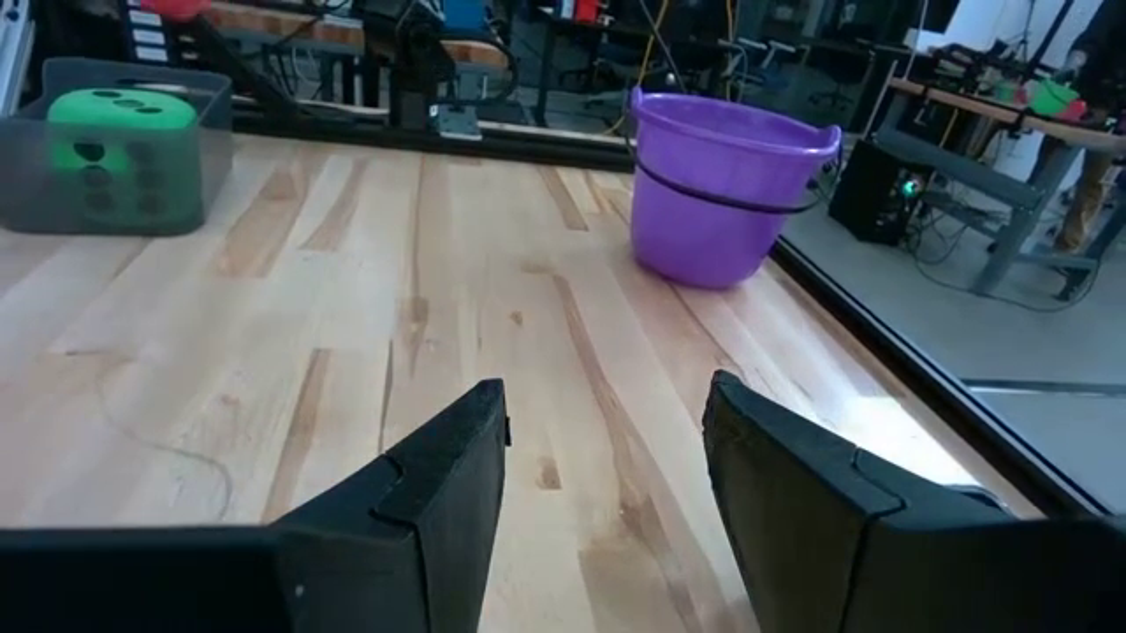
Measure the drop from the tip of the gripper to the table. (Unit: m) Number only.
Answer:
0.147
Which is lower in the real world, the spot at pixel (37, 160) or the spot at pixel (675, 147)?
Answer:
spot at pixel (37, 160)
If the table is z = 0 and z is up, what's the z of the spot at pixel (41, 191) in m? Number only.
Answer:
0.035
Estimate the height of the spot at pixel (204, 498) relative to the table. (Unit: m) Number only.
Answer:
0.000
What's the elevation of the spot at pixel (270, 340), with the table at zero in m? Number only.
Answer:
0.000
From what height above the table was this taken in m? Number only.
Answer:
0.218
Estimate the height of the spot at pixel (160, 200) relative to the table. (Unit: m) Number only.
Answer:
0.032
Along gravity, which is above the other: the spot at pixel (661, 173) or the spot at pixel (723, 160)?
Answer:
spot at pixel (723, 160)
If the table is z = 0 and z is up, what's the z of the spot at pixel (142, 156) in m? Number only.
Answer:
0.065
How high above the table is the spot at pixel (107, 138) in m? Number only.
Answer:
0.076
